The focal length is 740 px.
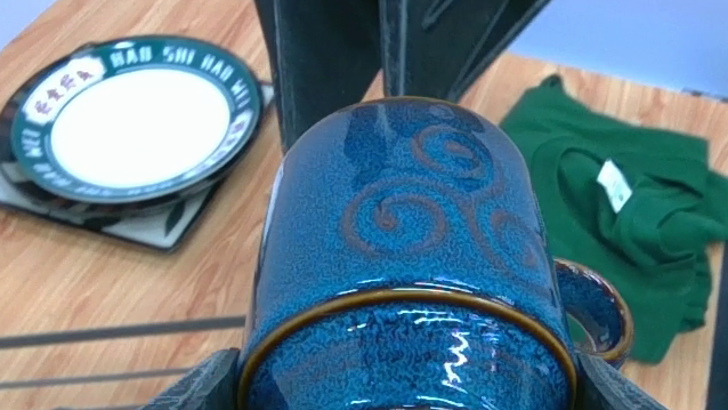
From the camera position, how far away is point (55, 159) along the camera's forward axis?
24.72 inches

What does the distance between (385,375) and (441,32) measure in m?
0.139

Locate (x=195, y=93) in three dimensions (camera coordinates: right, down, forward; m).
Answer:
(-0.148, -0.098, 0.685)

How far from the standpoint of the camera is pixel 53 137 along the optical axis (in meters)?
0.645

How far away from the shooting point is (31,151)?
62.5 cm

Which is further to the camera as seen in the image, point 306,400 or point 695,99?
point 695,99

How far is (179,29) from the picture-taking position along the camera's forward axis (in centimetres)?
79.7

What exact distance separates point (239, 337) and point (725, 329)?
36.5 cm

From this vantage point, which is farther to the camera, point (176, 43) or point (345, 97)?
point (176, 43)

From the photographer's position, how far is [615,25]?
2.499 ft

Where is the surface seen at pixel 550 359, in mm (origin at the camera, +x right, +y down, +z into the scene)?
(31, 26, 121)

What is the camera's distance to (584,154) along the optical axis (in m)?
0.593

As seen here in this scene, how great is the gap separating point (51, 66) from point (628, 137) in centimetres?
50.9

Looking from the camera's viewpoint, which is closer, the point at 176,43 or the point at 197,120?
the point at 197,120

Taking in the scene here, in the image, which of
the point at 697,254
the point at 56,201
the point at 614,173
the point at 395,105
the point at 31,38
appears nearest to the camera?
the point at 395,105

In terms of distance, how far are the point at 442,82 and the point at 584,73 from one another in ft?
1.830

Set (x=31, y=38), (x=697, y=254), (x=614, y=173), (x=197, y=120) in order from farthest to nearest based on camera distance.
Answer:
(x=31, y=38)
(x=197, y=120)
(x=614, y=173)
(x=697, y=254)

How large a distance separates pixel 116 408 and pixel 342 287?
0.436 m

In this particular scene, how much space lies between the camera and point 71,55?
27.39 inches

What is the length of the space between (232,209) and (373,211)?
1.661ft

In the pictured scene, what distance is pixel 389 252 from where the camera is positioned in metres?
0.122

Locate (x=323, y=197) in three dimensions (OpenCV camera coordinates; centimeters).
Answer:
(-0.7, -0.1, 14.2)

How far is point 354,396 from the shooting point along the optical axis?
0.109m
